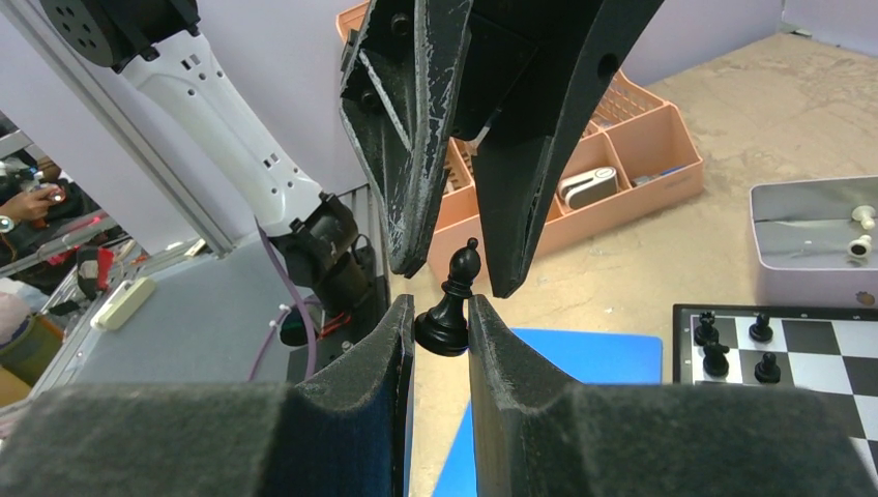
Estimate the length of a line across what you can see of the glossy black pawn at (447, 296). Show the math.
Actual size ≈ 3.1 cm
Endpoints: (438, 354), (455, 253)
Size in pixels = √((455 − 438)² + (354 − 253)²) = 102 px
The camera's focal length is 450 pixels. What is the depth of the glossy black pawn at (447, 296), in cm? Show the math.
Distance = focal length × actual size / size in pixels = 450 × 3.1 / 102 = 13.7 cm
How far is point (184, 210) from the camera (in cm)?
73.0
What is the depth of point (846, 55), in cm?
60.9
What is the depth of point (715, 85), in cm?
66.4
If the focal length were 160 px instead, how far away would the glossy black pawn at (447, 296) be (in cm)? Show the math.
Distance = focal length × actual size / size in pixels = 160 × 3.1 / 102 = 4.9 cm
